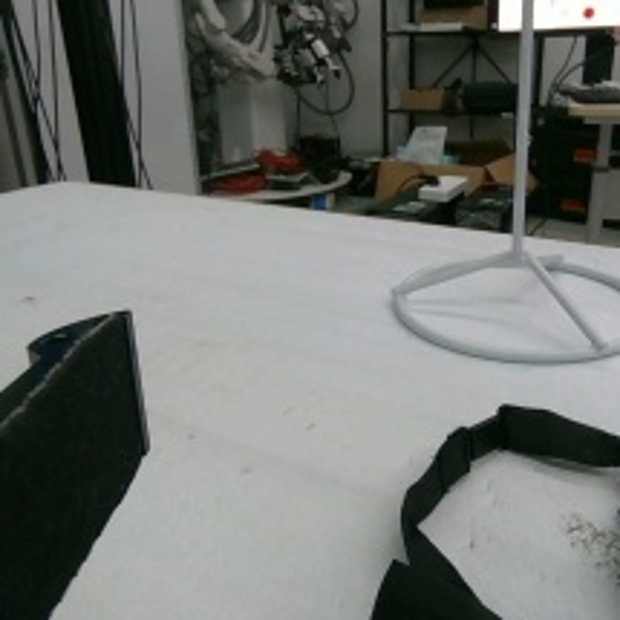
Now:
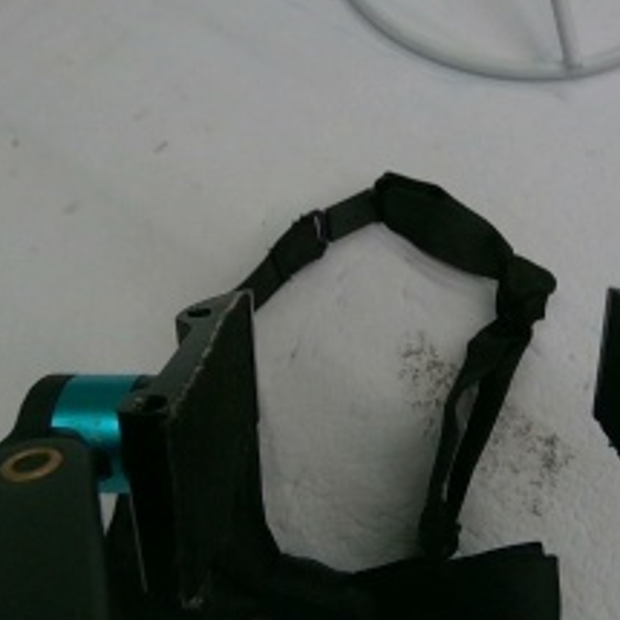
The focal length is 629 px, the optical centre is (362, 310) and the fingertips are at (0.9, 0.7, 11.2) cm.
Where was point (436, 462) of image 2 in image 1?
out of view
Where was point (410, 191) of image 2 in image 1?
[525, 414]
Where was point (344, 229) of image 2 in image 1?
[481, 449]
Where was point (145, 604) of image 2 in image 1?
out of view
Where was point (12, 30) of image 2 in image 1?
[176, 375]
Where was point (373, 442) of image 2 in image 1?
[573, 599]
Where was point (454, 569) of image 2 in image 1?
out of view
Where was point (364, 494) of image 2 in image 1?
out of view
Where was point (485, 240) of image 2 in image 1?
[597, 439]
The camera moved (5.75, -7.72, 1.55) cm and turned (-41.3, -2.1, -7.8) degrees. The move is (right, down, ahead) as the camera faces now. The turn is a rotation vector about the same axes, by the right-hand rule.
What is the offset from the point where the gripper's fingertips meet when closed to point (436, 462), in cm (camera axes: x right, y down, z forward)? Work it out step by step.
Same point in image 1: out of view, so can't triangulate
Depth by eye ≈ 15.3 cm
Right of the camera = (x − centre x) × depth / focal length = (436 − 362) × 15.3 / 629 = 1.8 cm
Down from the camera = (y − centre y) × depth / focal length = (462 − 310) × 15.3 / 629 = 3.7 cm
From the fingertips = (right, down, depth) − fingertips = (1.8, 3.7, 15.3) − (0.9, 0.7, 11.2) = (0.9, 3.0, 4.1) cm
Between the fingers? no
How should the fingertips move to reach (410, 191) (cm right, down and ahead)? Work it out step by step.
Same point in image 1: (525, 414)
Lens distortion: small
With the camera's turn undone = (525, 414) rotated by (41.3, 2.1, 7.8) degrees = (594, -52)
Shift in y = -52 − 191 = -243 px
Pixels from centre = -52 − 310 = -362 px
Depth = (focal length × move down − pixels from centre × move ahead) / shift = (629 × (-7.72) − (-362) × 1.55) / (-243) = (-4855.88 − (-561.1)) / (-243) = -4294.78 / (-243) = 17.7 cm
Right of the camera = (x − centre x) × depth / focal length = (410 − 362) × 17.7 / 629 = 1.4 cm
Down from the camera = (y − centre y) × depth / focal length = (191 − 310) × 17.7 / 629 = -3.3 cm
From the fingertips = (right, down, depth) − fingertips = (1.4, -3.3, 17.7) − (0.9, 0.7, 11.2) = (0.5, -4.0, 6.5) cm
Between the fingers? no
